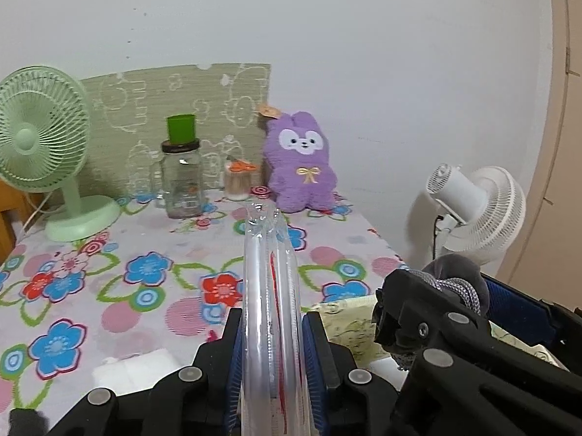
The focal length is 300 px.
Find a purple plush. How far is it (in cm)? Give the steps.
Pixel: (302, 179)
Opposite edges: (271, 166), (328, 158)
Span in pixels = sqrt((328 - 271)^2 + (166 - 158)^2) = 58 px
Physical span ≈ 11.7 cm
Distance from the camera = focal length * physical span / span in pixels = 300 * 11.7 / 58 = 60.5 cm
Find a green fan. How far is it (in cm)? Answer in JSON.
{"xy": [36, 115], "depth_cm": 31.1}
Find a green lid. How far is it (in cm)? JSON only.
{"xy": [180, 124], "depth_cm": 47.0}
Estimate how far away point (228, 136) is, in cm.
62.4
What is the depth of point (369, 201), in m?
0.785
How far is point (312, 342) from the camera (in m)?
0.093
